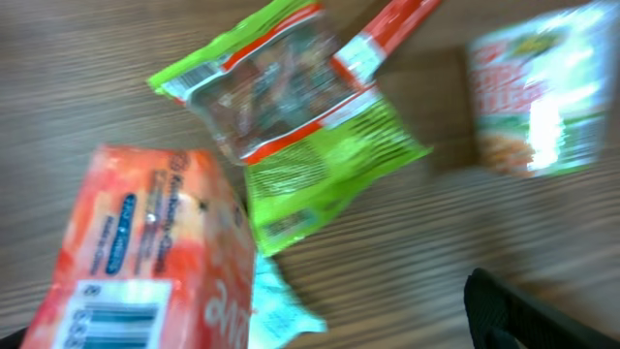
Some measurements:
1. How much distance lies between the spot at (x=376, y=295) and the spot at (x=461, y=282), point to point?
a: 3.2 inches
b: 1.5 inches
a
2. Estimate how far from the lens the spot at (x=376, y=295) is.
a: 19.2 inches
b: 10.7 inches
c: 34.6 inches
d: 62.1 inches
b
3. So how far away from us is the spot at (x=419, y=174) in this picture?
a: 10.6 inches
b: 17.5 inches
a
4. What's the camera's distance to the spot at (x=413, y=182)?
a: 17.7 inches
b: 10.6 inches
b
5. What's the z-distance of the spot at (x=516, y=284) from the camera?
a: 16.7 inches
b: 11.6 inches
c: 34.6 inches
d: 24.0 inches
b
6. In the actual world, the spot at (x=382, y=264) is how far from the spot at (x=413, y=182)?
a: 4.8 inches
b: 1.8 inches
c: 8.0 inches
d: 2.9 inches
d
